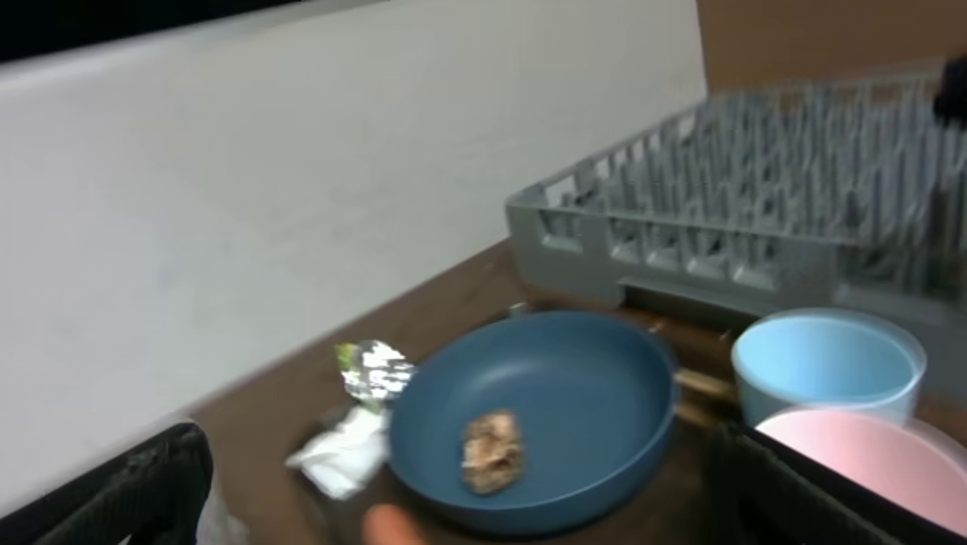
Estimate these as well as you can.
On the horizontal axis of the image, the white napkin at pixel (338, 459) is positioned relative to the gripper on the left.
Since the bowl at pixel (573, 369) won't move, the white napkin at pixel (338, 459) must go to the right in the image to meet it.
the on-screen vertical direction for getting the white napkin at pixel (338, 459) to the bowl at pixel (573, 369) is up
